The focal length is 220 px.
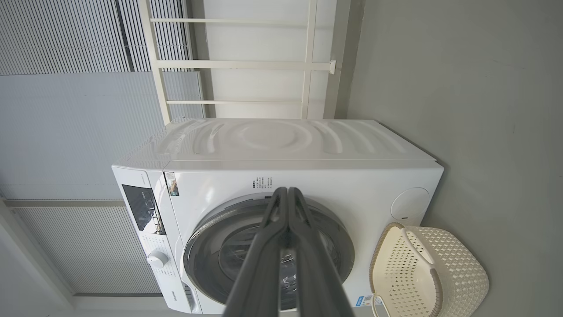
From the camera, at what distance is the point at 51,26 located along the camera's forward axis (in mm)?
1066

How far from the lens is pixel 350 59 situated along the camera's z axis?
104.8 centimetres

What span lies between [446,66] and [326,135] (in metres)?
0.336

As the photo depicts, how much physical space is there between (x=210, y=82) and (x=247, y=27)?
340 millimetres

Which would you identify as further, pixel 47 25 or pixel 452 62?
pixel 47 25

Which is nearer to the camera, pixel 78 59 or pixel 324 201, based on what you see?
pixel 324 201

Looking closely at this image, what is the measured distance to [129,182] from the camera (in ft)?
1.622

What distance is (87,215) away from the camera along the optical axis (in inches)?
63.46

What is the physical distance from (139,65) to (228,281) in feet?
3.989

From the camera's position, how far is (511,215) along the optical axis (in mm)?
371

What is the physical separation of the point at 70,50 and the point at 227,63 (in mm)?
925

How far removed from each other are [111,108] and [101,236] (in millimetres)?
1125

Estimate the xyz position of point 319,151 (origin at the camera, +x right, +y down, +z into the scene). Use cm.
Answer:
(10.1, -1.3, 54.6)

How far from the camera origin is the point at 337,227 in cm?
50.7

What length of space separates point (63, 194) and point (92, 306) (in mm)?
1334

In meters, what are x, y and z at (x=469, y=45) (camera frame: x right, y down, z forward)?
(0.407, -0.240, 0.445)

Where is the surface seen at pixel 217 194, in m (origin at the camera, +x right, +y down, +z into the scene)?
(-0.143, 0.086, 0.497)

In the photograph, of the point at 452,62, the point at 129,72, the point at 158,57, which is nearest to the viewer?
the point at 452,62

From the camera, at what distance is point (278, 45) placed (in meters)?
1.116

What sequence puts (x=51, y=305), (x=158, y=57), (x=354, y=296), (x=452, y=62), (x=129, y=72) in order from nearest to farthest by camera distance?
(x=452, y=62) < (x=354, y=296) < (x=158, y=57) < (x=129, y=72) < (x=51, y=305)

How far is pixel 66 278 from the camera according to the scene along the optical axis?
192.6 cm

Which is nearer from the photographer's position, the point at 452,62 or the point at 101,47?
the point at 452,62

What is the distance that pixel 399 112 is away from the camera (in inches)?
28.36
